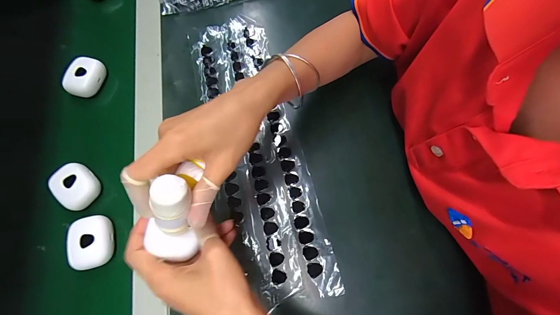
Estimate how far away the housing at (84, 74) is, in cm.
39.4
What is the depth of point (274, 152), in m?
0.35
